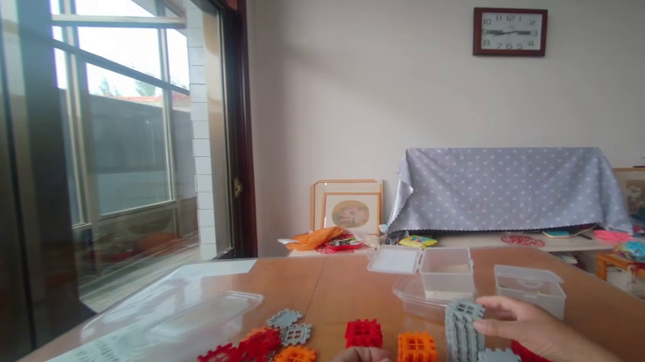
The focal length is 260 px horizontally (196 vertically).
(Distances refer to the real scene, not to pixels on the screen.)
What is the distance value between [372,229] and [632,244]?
1490mm

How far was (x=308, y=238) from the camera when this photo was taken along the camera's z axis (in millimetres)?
1738

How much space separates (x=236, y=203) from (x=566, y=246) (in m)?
2.092

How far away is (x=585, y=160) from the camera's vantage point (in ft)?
4.390

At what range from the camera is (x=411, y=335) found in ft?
1.355

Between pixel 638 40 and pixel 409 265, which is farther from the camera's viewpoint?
pixel 638 40

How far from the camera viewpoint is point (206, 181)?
1.820 metres

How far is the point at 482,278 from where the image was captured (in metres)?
0.584

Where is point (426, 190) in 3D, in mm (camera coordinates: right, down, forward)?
(644, 78, 1505)

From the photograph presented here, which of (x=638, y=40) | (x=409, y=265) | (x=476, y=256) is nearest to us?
(x=409, y=265)

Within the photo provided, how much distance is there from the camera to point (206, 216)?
188.0cm

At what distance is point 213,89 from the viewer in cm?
159.2

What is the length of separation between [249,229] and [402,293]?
1425 mm

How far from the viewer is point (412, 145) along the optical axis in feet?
6.298

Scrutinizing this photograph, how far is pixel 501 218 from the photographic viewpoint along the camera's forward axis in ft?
4.803

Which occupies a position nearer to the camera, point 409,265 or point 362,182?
point 409,265

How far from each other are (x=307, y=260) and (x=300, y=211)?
3.676 feet

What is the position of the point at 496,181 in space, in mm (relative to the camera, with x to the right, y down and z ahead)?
(1103, 9, 1434)

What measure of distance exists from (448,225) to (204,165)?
5.176 ft

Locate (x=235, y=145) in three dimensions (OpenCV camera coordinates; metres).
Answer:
(-0.473, -0.278, 1.666)

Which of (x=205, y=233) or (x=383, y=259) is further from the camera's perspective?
(x=205, y=233)

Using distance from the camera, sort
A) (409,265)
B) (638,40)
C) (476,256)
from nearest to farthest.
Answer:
(409,265) → (476,256) → (638,40)

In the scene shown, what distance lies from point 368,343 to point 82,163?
3.329 metres
